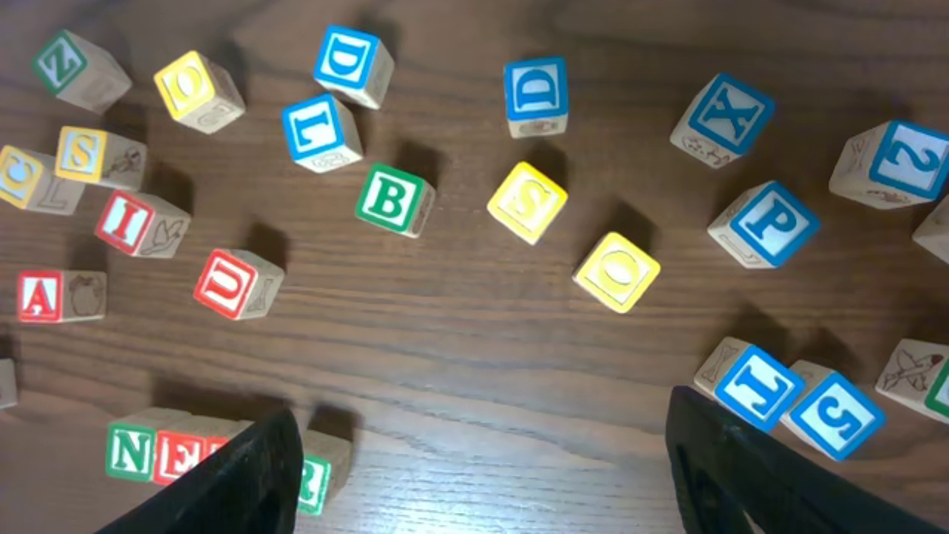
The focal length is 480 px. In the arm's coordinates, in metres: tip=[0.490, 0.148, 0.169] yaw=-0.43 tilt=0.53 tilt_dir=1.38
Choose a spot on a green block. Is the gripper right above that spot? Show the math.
Green block: at (61, 61)
Where the gripper would land: (513, 353)
Error right in the picture ~ -0.260 m
Error up in the picture ~ 0.164 m
Picture right, in the arm's axes = (cos(yaw), sin(yaw)) = (cos(-0.43), sin(-0.43)) = (0.909, -0.417)
Picture up, in the arm's axes = (-sin(yaw), cos(yaw)) = (0.417, 0.909)
Move = error right * picture right + error up * picture up = -0.260 * (0.909, -0.417) + 0.164 * (0.417, 0.909) = (-0.168, 0.257) m
Goal = tip + move = (0.490, 0.148) + (-0.168, 0.257) = (0.322, 0.405) m
Distance to move = sqrt((-0.168)**2 + 0.257**2) = 0.307 m
Lined up (within 0.02 m)? 0.307 >= 0.02, so no
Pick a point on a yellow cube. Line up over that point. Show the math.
Yellow cube: at (525, 205)
Where the gripper would land: (513, 353)
Error right in the picture ~ 0.007 m
Error up in the picture ~ 0.075 m
Picture right, in the arm's axes = (cos(yaw), sin(yaw)) = (cos(-0.43), sin(-0.43)) = (0.909, -0.417)
Picture up, in the arm's axes = (-sin(yaw), cos(yaw)) = (0.417, 0.909)
Move = error right * picture right + error up * picture up = 0.007 * (0.909, -0.417) + 0.075 * (0.417, 0.909) = (0.038, 0.065) m
Goal = tip + move = (0.490, 0.148) + (0.038, 0.065) = (0.528, 0.213) m
Distance to move = sqrt(0.038**2 + 0.065**2) = 0.075 m
Lined up before the move (within 0.02 m)? 0.075 >= 0.02, so no
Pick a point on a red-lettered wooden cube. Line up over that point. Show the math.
Red-lettered wooden cube: at (143, 224)
Where the gripper would land: (513, 353)
Error right in the picture ~ -0.205 m
Error up in the picture ~ 0.069 m
Picture right, in the arm's axes = (cos(yaw), sin(yaw)) = (cos(-0.43), sin(-0.43)) = (0.909, -0.417)
Picture up, in the arm's axes = (-sin(yaw), cos(yaw)) = (0.417, 0.909)
Move = error right * picture right + error up * picture up = -0.205 * (0.909, -0.417) + 0.069 * (0.417, 0.909) = (-0.158, 0.148) m
Goal = tip + move = (0.490, 0.148) + (-0.158, 0.148) = (0.332, 0.296) m
Distance to move = sqrt((-0.158)**2 + 0.148**2) = 0.216 m
Lined up before the move (within 0.02 m)? 0.216 >= 0.02, so no
